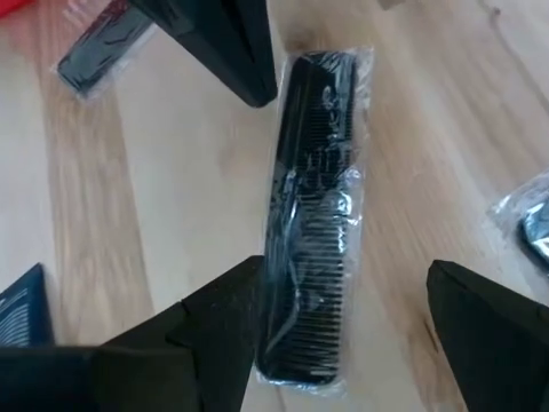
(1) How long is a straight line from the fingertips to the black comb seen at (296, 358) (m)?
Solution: Around 0.041 meters.
